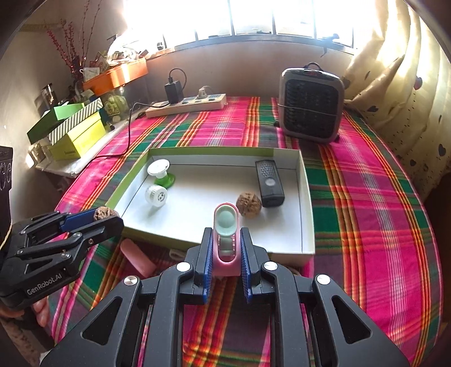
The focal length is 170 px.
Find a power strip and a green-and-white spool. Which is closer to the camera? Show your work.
Power strip: at (186, 106), depth ≈ 44.7 cm
Green-and-white spool: at (161, 172), depth ≈ 22.3 cm
Depths: 22.3 < 44.7
Closer to the camera: green-and-white spool
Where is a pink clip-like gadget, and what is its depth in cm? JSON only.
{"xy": [226, 226], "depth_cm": 11.0}
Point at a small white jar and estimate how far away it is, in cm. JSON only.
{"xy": [156, 196], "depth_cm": 20.9}
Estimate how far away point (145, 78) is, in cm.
56.6
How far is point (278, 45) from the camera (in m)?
0.392
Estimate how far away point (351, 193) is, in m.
0.198
